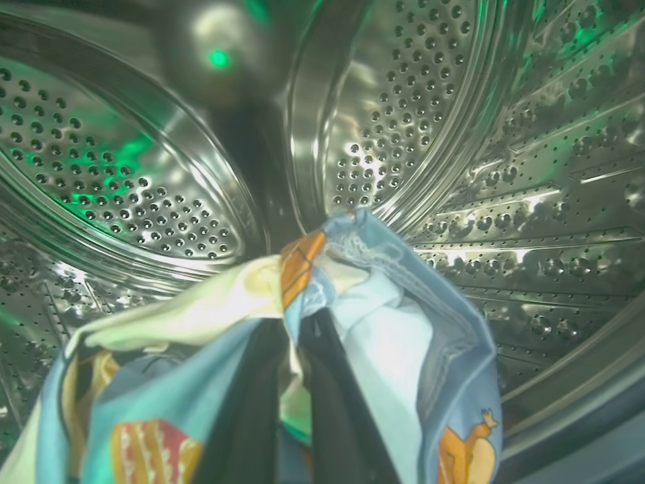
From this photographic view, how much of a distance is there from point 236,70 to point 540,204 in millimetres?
274

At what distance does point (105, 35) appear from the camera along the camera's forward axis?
250mm

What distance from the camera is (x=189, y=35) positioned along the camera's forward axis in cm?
26.2

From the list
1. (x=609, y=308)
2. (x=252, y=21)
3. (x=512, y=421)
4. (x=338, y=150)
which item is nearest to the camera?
(x=512, y=421)

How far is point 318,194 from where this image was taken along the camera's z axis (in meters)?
0.375

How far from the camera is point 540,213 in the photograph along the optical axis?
0.270 meters

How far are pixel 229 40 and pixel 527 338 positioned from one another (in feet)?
1.063

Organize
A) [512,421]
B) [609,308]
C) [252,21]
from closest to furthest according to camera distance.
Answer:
[512,421] → [609,308] → [252,21]

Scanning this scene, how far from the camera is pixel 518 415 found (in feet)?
0.438

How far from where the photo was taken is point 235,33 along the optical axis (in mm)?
269

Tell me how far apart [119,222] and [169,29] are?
0.637ft

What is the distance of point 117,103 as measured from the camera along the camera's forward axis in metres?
0.282

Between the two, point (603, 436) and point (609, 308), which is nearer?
point (603, 436)

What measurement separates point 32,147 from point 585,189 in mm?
458

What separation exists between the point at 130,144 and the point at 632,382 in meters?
0.371

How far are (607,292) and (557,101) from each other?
0.155 metres

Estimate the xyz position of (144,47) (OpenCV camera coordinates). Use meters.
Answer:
(-0.143, -0.157, 0.260)

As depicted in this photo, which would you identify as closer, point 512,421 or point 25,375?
point 512,421

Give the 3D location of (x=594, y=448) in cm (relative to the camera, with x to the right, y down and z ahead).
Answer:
(9.1, 6.9, 10.8)

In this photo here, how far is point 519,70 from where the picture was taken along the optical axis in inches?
12.09

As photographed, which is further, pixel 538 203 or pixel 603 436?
pixel 538 203

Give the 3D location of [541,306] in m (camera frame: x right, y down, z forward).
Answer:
(0.156, 0.047, 0.242)

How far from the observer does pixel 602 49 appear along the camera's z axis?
0.235 m
